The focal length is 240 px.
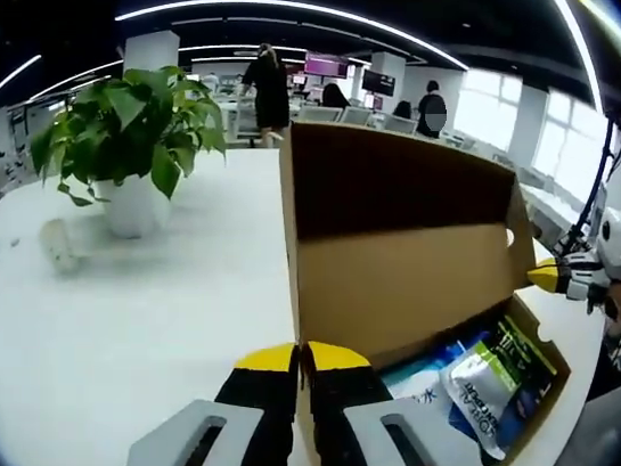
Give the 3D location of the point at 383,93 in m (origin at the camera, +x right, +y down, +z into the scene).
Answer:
(1.205, -2.273, 3.346)

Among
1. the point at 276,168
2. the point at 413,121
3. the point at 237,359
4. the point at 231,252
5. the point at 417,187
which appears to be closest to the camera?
the point at 417,187

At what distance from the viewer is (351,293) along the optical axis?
0.173 metres

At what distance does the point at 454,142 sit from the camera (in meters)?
3.830

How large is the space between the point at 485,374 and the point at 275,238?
373 mm

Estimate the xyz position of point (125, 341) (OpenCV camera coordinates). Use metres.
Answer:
(-0.221, 0.130, 0.204)

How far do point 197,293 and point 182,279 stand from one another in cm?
3.8

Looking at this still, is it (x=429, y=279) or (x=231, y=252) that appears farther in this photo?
(x=231, y=252)

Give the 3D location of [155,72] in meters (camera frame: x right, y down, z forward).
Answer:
(-0.210, -0.222, 0.223)

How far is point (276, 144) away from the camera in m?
2.058

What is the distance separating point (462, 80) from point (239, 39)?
5526mm

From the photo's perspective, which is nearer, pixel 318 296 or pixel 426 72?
pixel 318 296

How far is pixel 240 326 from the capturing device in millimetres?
263

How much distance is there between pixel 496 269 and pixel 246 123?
301.6 cm

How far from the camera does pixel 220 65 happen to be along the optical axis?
488.3cm

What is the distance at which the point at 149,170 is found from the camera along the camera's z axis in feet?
0.979

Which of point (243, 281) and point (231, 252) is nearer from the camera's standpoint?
point (243, 281)

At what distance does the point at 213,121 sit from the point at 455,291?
1.484ft

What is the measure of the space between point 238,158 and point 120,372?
2.420 ft

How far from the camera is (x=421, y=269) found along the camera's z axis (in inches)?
7.55

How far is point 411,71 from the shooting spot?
5.273 metres

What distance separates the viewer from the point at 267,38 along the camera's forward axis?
14.852 ft

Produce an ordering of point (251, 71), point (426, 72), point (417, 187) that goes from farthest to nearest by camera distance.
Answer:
point (426, 72), point (251, 71), point (417, 187)
